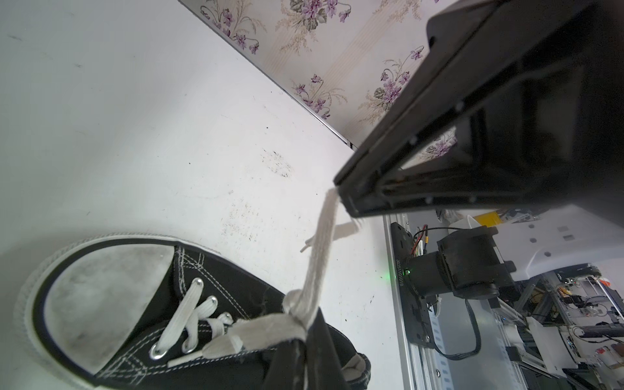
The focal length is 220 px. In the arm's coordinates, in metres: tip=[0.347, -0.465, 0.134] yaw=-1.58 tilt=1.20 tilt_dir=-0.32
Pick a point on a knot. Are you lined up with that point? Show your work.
Knot: at (297, 305)
Spot straight below the gripper: (230, 332)
Gap right in the picture: about -0.009 m (measured parallel to the ground, though from here the point appears right of the landing spot)
Gap up in the picture: about 0.002 m
Picture right, in the arm's axes = (cos(yaw), sin(yaw)) = (cos(-1.58), sin(-1.58)) = (-0.009, -1.000)
Picture up, in the arm's axes = (-sin(yaw), cos(yaw)) = (1.000, -0.009)
Move = gap right * picture right + gap up * picture up = -0.009 * (-0.009, -1.000) + 0.002 * (1.000, -0.009) = (0.002, 0.009) m
Goal = tip + move = (0.347, -0.465) + (0.002, 0.009) = (0.349, -0.456) m
Length of the move = sqrt(0.002^2 + 0.009^2) = 0.009 m
Lined up (within 0.02 m)? 0.009 < 0.02, so yes
